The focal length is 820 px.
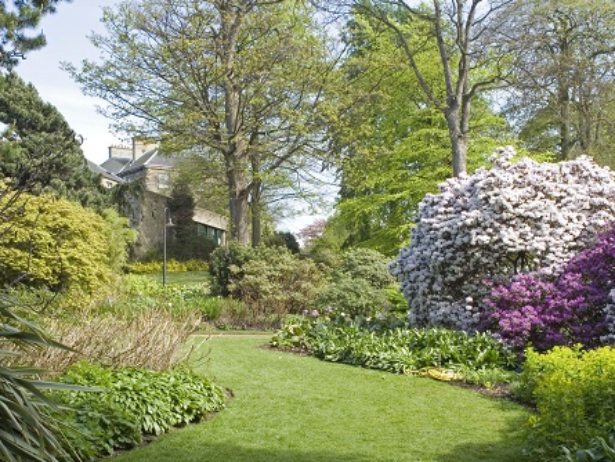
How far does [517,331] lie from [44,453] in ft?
24.4

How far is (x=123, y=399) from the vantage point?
7.15 metres

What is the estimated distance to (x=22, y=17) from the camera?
401 inches

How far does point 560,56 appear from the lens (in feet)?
88.5

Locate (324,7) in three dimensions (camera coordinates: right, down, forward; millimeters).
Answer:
(494, -6884, 25364)

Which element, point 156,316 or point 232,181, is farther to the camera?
point 232,181

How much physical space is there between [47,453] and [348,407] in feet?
14.2

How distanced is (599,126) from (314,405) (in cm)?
2329

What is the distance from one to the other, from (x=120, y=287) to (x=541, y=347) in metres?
9.81

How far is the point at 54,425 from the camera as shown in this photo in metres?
5.50

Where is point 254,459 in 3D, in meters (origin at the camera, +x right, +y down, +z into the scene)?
(-0.43, 1.85, 6.58)

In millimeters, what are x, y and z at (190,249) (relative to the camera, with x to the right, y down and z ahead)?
(-5757, 913, 39712)

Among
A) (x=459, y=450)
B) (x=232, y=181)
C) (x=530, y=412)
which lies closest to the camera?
(x=459, y=450)

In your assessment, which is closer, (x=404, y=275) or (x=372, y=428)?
(x=372, y=428)

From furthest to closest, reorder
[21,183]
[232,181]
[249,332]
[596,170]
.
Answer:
1. [232,181]
2. [249,332]
3. [596,170]
4. [21,183]

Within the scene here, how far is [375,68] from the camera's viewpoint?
28.8 metres

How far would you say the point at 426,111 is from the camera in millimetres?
30054

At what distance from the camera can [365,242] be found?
3093cm

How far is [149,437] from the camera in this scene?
7203mm

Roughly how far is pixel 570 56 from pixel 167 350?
22218 millimetres

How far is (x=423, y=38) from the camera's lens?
96.7 feet

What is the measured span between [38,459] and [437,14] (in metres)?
22.2

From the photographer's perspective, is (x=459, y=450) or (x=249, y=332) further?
(x=249, y=332)
